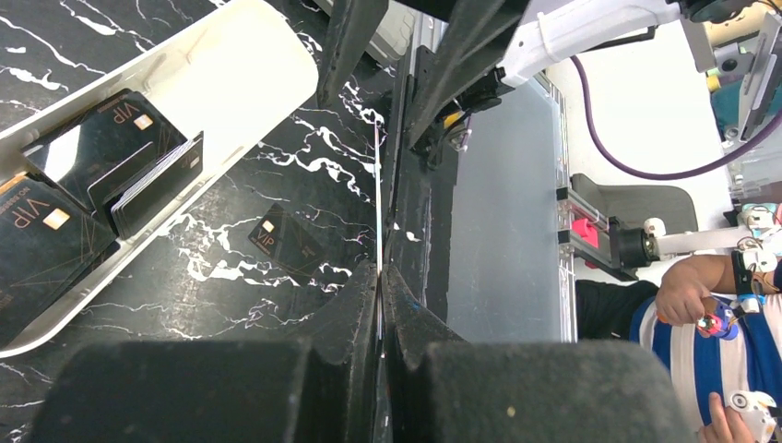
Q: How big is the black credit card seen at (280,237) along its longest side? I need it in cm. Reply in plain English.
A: The longest measurement of the black credit card seen at (280,237) is around 8 cm.
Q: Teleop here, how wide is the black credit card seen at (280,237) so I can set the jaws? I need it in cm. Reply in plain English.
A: Measured across, the black credit card seen at (280,237) comes to 5 cm.
